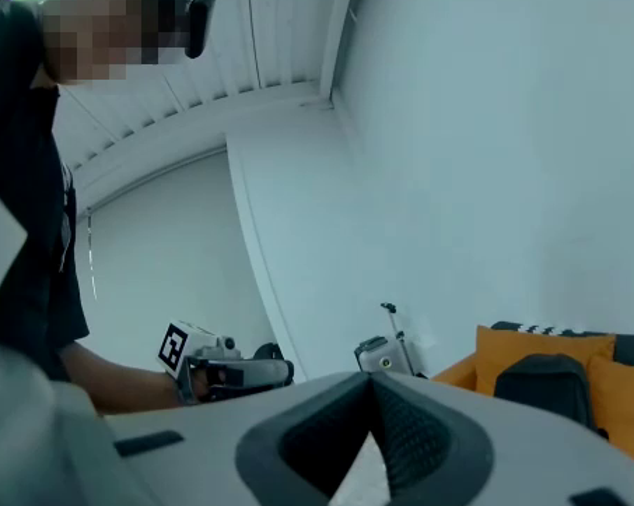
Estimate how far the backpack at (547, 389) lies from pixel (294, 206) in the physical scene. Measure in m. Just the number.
1.644
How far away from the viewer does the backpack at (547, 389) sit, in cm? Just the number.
18.6
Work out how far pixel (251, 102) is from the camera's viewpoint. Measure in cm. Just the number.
167.7
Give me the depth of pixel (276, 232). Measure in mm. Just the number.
1580
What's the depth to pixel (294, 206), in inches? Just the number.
63.5
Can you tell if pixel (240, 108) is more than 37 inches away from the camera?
Yes.
